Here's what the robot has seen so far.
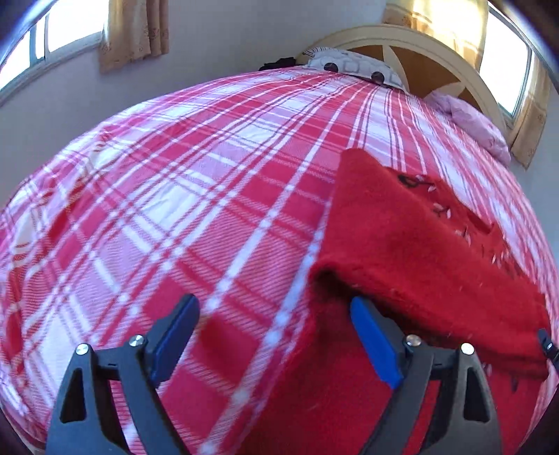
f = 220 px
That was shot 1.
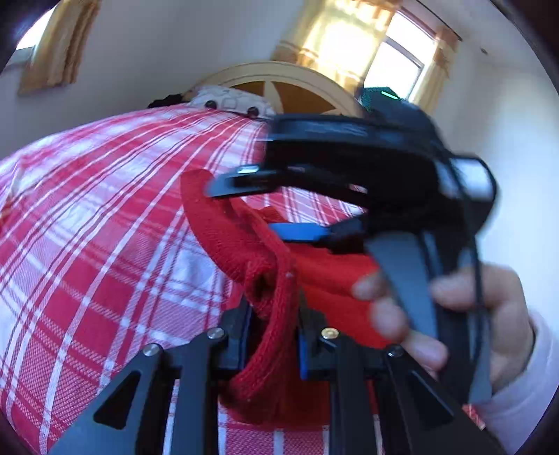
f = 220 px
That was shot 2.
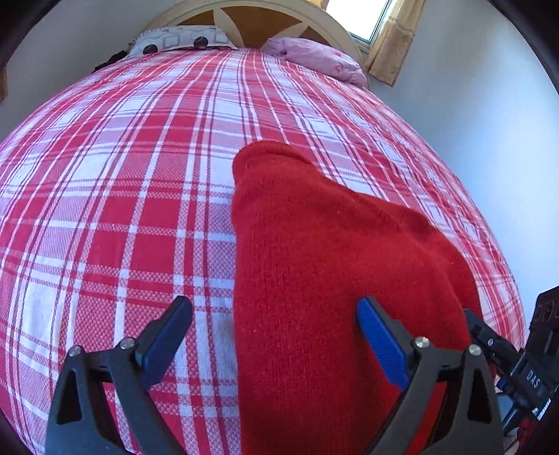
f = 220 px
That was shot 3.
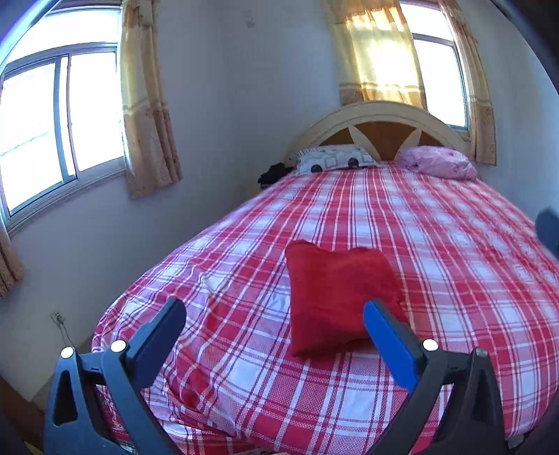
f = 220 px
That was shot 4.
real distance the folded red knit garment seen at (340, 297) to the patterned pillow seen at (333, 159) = 123.6 cm.
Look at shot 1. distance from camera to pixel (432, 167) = 27.1 cm.
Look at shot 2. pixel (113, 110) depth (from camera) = 110.6 cm.
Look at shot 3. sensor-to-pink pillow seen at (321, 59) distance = 85.3 cm.
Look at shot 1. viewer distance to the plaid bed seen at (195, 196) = 17.5 cm.
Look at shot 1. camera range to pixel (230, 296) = 12.5 cm.
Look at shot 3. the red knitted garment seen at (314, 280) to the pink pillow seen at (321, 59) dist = 127.8 cm.
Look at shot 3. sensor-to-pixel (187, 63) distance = 47.0 cm.
